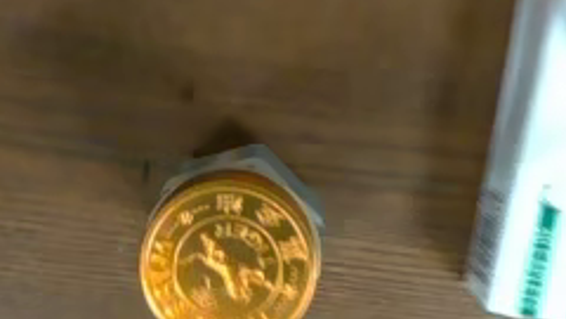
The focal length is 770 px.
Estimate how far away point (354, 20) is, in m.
0.208
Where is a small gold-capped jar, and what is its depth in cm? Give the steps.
Position in the image: (232, 249)
Endpoints: (142, 248), (319, 248)
Span in the image = 319 - 142 = 177 px
Real span ≈ 3.8 cm
Depth = focal length × real span / span in the image = 770 × 3.8 / 177 = 16.5 cm
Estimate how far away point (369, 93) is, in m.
0.212
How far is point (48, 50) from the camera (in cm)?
20.4
